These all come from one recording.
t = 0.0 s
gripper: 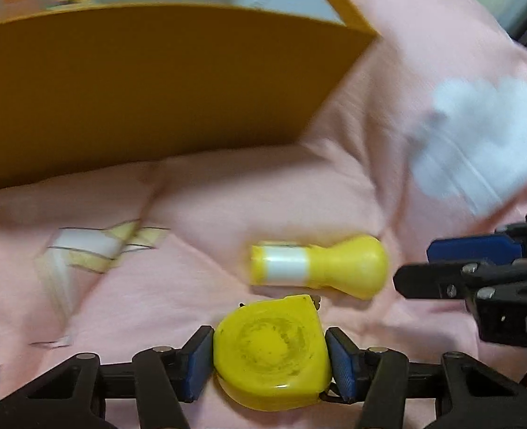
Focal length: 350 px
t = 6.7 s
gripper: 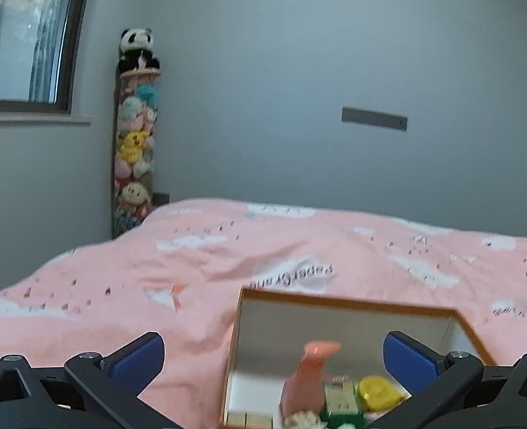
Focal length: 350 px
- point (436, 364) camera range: 9.1 centimeters
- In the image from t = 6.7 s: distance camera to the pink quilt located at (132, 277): 62.9 centimeters
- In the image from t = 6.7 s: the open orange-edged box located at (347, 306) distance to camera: 40.6 centimeters
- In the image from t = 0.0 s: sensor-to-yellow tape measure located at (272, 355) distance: 13.3 centimeters
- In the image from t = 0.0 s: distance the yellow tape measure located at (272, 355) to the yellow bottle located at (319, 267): 7.3 centimeters
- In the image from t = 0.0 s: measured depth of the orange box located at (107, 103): 15.7 centimeters
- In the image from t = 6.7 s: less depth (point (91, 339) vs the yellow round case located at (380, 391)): point (91, 339)
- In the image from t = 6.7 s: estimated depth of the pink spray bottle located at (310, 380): 32.7 centimeters
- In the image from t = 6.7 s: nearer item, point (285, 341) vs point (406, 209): point (285, 341)
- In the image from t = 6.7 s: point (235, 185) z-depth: 219.2 centimeters
